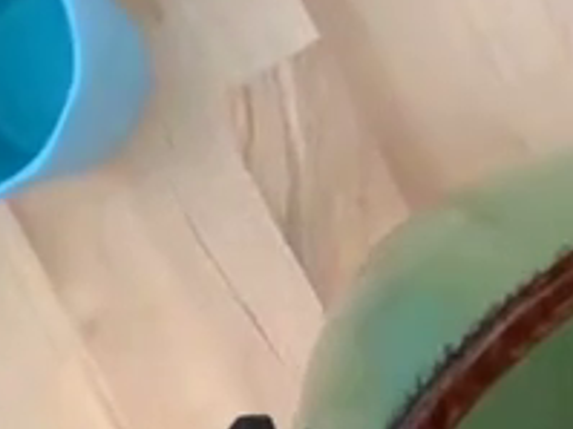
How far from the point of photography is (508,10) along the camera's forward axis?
33.5cm

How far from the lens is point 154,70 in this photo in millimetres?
355

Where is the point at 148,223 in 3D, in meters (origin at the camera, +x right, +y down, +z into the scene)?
(-0.054, 0.004, 0.359)

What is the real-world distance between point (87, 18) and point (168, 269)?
11.6cm

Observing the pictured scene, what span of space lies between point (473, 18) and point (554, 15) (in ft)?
0.088

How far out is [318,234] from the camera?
0.350 meters

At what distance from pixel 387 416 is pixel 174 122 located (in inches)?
11.40

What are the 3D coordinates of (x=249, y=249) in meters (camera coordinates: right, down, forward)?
(-0.015, 0.013, 0.354)

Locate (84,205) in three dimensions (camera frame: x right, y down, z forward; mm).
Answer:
(-79, -3, 362)

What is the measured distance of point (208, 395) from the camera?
0.360 m

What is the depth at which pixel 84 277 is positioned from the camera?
0.364 metres

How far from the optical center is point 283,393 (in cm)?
35.5

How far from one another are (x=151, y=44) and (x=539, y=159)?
14.8cm

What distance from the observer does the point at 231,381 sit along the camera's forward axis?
358mm

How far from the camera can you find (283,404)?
355mm

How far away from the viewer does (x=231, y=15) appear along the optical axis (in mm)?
350

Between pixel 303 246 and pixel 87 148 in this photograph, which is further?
pixel 303 246

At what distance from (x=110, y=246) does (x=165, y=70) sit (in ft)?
0.232

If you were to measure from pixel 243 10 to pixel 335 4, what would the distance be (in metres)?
0.034
